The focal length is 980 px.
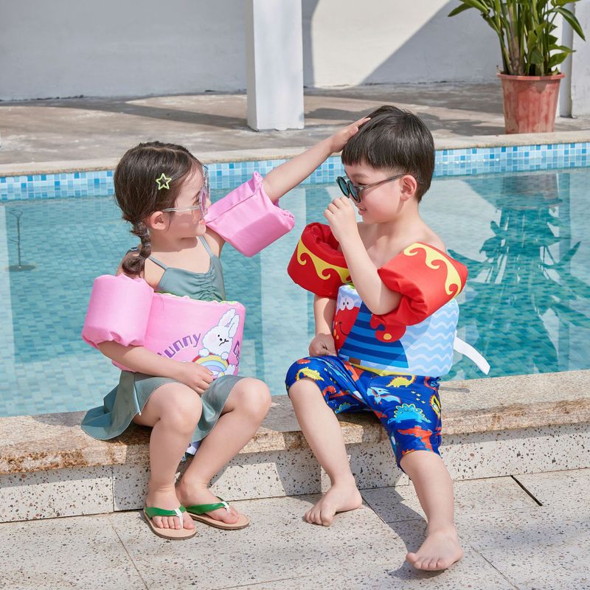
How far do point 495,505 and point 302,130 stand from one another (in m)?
7.69

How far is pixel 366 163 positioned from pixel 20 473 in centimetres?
134

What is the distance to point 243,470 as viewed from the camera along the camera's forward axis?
295cm

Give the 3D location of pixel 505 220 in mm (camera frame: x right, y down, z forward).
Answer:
(1565, -556, 7273)

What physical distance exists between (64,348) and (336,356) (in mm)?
2256

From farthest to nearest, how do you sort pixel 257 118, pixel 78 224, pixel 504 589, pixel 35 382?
pixel 257 118 → pixel 78 224 → pixel 35 382 → pixel 504 589

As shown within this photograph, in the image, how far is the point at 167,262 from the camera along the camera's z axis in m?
2.96

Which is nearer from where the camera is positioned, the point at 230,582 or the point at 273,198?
the point at 230,582

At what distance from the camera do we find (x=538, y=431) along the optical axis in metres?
3.07

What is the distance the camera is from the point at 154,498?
9.17 feet

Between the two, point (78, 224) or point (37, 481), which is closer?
point (37, 481)

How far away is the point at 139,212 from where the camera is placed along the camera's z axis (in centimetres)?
290

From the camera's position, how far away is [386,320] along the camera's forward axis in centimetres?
285

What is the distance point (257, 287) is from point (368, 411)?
2.90m

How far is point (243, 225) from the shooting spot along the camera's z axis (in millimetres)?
3117

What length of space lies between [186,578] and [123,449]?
0.47 metres

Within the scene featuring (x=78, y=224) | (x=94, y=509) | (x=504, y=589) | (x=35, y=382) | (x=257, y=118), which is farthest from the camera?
(x=257, y=118)

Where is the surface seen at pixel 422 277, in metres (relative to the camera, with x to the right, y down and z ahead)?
(0.36, -0.05, 2.75)

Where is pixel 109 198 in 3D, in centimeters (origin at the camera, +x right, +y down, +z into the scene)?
(-152, -80, 803)

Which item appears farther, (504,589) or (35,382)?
(35,382)

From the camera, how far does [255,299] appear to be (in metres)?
5.66

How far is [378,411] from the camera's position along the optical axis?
2904 millimetres

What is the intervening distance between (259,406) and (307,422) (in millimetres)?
172
